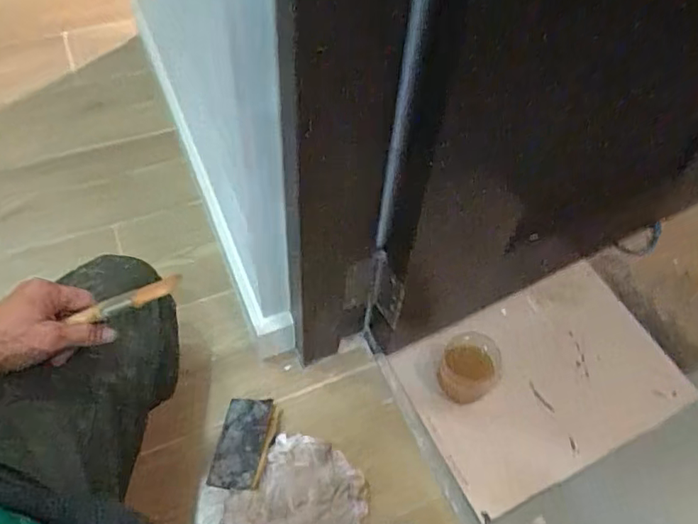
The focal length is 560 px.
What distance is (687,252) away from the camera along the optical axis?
100.1cm

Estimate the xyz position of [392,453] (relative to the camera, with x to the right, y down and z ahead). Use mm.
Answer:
(59, 258, 754)

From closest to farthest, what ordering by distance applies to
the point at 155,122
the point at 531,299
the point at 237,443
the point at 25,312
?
the point at 25,312
the point at 237,443
the point at 531,299
the point at 155,122

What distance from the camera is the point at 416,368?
0.822 meters

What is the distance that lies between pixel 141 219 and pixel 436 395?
59.9 cm

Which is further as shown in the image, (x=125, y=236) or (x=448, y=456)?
(x=125, y=236)

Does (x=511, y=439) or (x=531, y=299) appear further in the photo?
(x=531, y=299)

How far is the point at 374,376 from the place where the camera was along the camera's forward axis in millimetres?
808

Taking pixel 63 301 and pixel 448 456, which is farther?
pixel 448 456

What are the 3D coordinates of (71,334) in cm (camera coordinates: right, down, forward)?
(-25.2, 6.5, 50.7)

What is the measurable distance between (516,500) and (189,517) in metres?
0.422

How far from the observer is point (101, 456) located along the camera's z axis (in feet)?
1.696

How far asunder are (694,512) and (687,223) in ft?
1.771

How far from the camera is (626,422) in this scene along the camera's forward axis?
2.628 feet

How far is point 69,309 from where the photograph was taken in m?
0.525

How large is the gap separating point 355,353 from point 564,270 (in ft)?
1.290

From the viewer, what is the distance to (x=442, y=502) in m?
0.727

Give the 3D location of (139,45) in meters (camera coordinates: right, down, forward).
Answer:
(-0.431, -0.445, 1.150)

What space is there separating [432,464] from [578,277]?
41.1 centimetres

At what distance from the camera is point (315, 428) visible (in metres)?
0.754

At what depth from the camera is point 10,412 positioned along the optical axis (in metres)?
0.489

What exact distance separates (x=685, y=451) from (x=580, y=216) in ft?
1.197

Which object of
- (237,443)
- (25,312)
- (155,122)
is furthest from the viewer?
(155,122)
